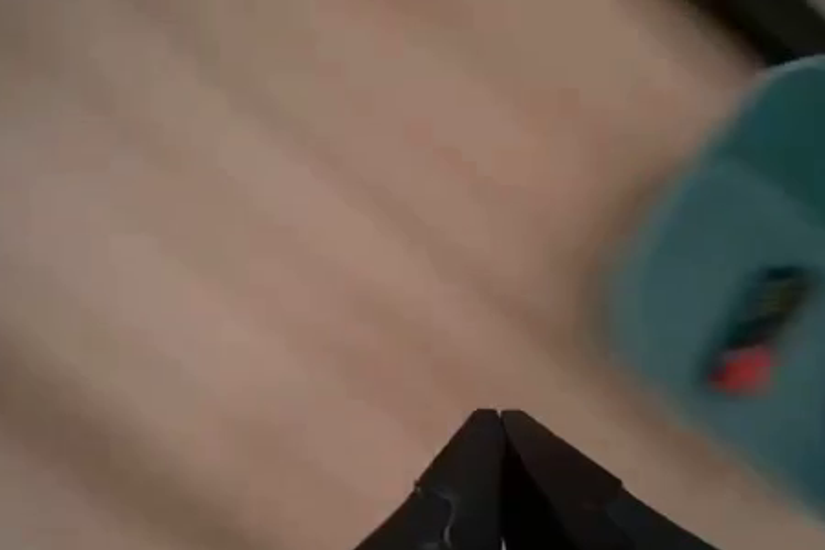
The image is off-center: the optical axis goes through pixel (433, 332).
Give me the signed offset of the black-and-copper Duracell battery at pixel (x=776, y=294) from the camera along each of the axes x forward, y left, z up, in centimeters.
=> [21.6, -12.3, 1.4]
